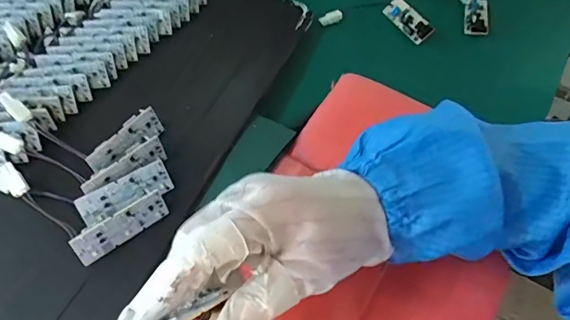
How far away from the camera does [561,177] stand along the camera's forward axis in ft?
0.988

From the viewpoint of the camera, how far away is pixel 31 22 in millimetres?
419

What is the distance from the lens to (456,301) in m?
0.314

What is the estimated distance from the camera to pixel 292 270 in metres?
0.215

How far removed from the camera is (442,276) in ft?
1.055

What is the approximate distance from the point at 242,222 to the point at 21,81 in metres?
0.271

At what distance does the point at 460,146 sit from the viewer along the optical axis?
0.883 feet

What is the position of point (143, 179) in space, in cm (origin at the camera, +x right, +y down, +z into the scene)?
(-10.4, 1.4, 32.4)

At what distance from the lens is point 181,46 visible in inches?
17.40

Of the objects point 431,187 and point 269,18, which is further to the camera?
point 269,18

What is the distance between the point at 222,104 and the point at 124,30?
0.113 m

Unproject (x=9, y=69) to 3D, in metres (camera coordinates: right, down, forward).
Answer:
(-0.237, -0.078, 0.378)

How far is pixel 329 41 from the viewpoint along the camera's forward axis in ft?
1.677

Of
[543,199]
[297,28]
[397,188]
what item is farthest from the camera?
[297,28]

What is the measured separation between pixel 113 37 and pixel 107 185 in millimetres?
160

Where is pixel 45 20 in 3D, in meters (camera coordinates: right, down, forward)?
(-0.234, -0.136, 0.428)

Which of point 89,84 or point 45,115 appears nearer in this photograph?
point 45,115

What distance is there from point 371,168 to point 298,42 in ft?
0.823

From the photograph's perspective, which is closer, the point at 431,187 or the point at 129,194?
the point at 431,187

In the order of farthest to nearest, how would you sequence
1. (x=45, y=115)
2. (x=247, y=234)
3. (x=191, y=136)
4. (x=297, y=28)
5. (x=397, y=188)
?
(x=297, y=28) > (x=191, y=136) > (x=45, y=115) > (x=397, y=188) > (x=247, y=234)

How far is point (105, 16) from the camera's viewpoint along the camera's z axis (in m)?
0.420

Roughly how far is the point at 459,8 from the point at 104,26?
0.398m

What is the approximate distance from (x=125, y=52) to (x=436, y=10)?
0.345 metres
